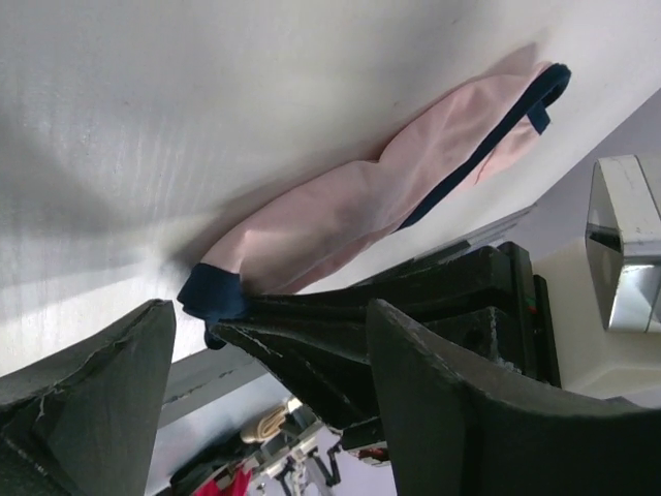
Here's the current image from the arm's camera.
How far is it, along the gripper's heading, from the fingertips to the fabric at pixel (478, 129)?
Approx. 100 millimeters
